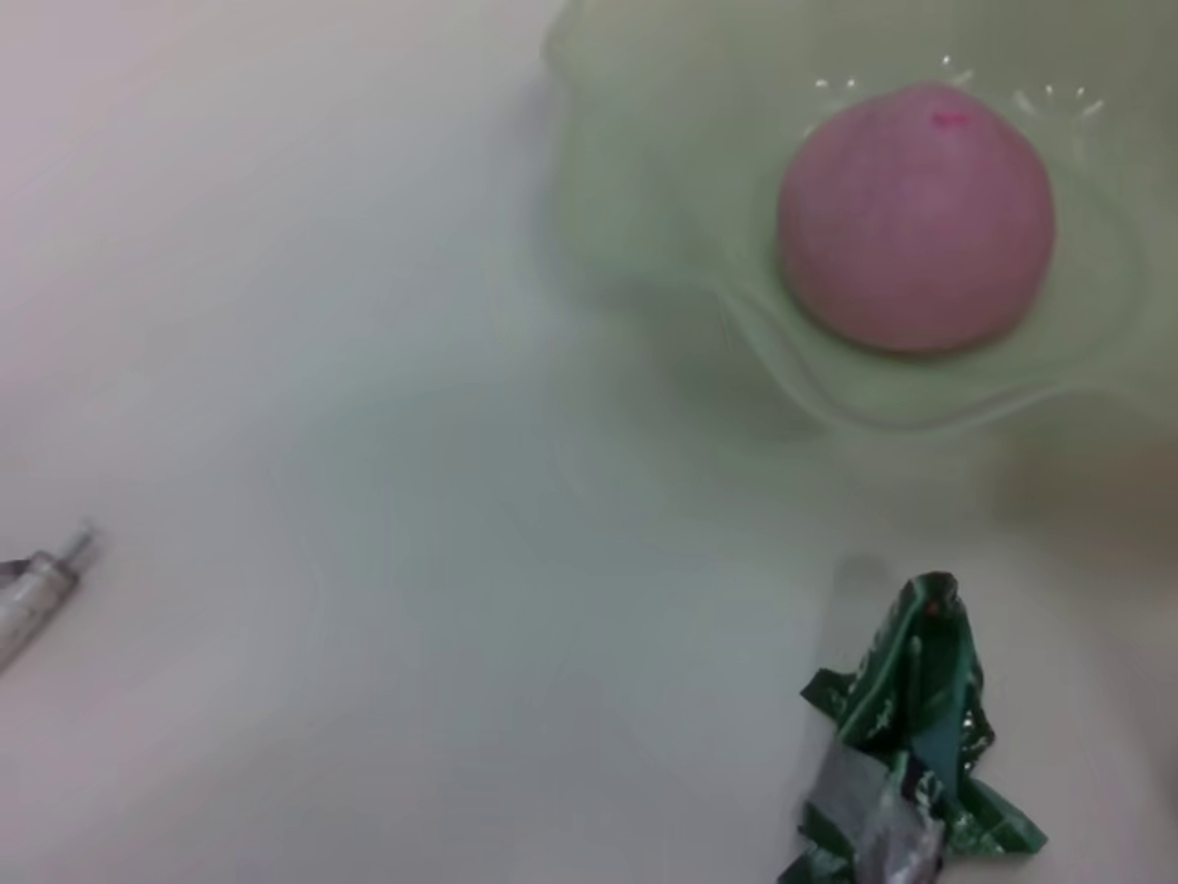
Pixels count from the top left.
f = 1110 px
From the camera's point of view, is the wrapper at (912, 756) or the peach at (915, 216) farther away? peach
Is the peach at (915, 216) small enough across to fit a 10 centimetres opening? yes
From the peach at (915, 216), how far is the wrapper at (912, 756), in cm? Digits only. 12
